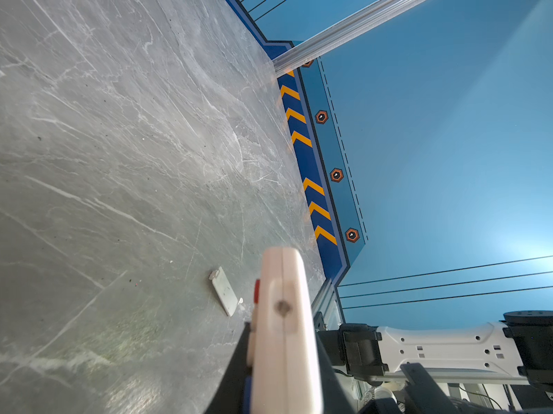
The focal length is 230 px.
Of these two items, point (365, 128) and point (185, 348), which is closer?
point (185, 348)

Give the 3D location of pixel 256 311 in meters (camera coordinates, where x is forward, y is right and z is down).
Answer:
(0.069, -0.006, 0.029)

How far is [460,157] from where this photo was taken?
65.0 cm

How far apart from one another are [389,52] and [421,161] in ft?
1.096

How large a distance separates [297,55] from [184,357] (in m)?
0.854

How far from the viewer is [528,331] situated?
33.2cm

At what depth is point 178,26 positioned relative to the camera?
343 millimetres

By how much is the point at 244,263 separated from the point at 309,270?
12.18 inches

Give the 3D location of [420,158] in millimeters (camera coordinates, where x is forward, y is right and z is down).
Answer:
(690, 433, -136)

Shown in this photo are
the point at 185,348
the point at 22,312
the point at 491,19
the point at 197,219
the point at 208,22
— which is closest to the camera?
the point at 22,312

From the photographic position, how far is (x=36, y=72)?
172mm

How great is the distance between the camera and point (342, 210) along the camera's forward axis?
0.793 meters

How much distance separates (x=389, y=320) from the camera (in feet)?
2.459

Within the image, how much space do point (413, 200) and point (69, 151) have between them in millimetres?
779

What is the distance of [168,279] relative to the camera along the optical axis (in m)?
0.233

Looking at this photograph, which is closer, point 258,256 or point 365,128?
point 258,256

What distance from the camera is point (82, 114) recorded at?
0.194m
